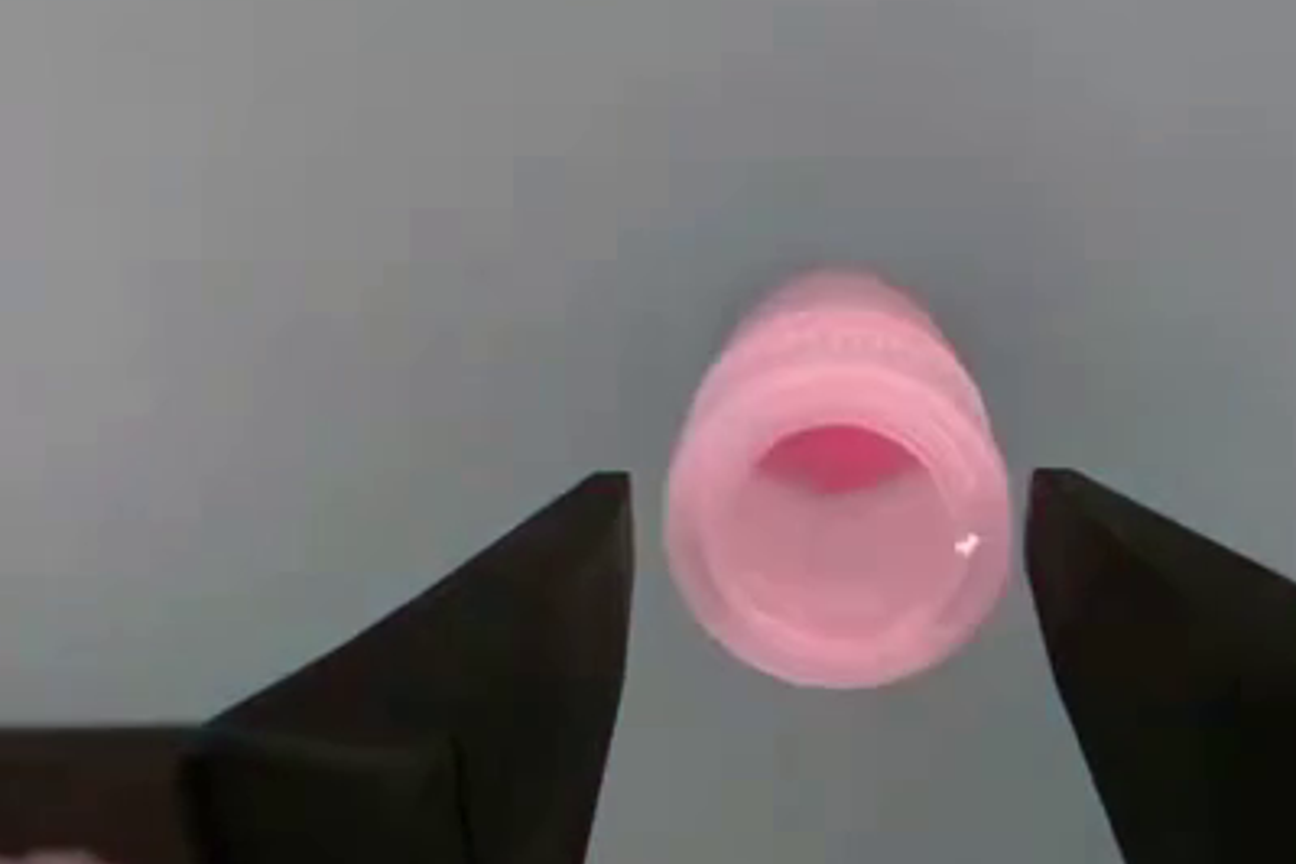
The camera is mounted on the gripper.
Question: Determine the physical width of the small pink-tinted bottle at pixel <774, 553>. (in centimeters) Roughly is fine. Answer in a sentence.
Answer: The small pink-tinted bottle at pixel <774, 553> measures 3 centimeters across.

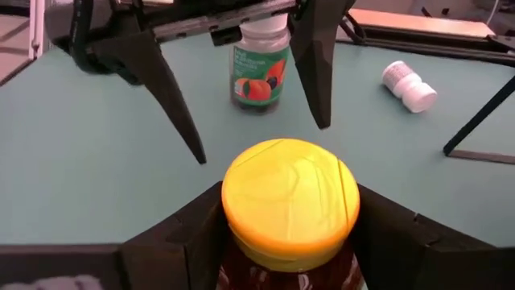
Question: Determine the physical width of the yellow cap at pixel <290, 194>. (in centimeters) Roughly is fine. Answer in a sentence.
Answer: The yellow cap at pixel <290, 194> measures 4 centimeters across.

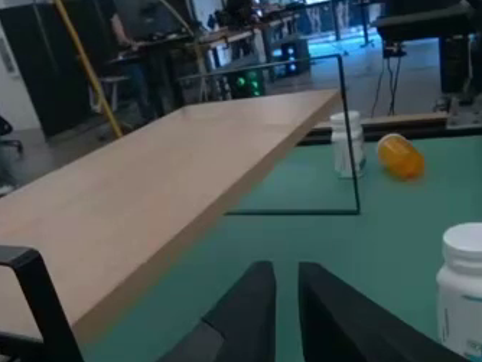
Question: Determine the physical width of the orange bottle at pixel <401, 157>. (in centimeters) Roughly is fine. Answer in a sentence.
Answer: The orange bottle at pixel <401, 157> measures 5 centimeters across.

